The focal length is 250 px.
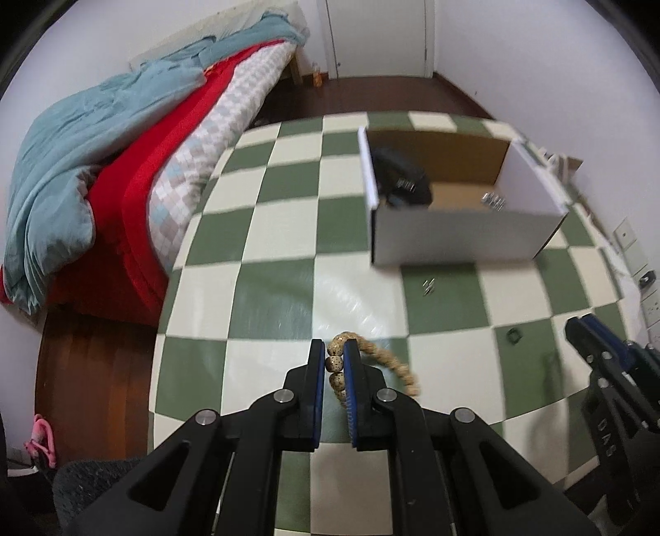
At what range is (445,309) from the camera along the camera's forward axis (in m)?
0.190

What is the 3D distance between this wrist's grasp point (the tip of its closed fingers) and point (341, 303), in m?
0.076

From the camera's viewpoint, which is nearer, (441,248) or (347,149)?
(441,248)

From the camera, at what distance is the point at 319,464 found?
0.472 ft

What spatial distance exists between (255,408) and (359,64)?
236.8cm

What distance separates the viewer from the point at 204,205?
11.46 inches

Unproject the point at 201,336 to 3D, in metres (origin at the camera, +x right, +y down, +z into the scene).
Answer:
(-0.117, 0.051, 0.202)

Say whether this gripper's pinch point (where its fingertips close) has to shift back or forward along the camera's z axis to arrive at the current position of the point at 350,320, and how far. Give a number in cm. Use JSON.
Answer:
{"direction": "forward", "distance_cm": 6.5}

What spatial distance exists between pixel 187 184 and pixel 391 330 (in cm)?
35.8

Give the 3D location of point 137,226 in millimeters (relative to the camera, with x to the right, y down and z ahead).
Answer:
(-288, -80, 288)

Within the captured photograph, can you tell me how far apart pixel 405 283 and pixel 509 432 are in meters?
0.155

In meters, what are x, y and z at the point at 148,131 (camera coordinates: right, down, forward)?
(-0.431, -0.349, 0.400)

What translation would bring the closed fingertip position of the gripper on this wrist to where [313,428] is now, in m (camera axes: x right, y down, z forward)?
(-0.005, 0.008, -0.067)

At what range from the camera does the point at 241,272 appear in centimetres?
23.1

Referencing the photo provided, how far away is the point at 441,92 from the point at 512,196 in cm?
185.8

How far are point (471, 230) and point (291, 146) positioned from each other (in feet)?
0.931

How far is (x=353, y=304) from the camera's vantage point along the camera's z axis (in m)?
0.203

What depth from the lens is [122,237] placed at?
0.973 ft

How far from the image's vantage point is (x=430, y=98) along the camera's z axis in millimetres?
1322

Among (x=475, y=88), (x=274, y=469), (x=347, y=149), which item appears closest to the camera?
(x=274, y=469)

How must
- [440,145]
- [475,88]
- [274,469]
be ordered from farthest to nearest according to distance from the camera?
[475,88] → [440,145] → [274,469]

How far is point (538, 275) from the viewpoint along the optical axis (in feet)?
0.625

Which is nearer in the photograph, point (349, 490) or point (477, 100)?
point (349, 490)

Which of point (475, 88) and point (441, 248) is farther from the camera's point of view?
point (475, 88)

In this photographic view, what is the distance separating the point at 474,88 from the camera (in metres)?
1.091

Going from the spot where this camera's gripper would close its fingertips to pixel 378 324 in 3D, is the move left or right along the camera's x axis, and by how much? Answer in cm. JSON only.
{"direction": "right", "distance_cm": 3.6}

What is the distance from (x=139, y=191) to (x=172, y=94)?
1.409 ft
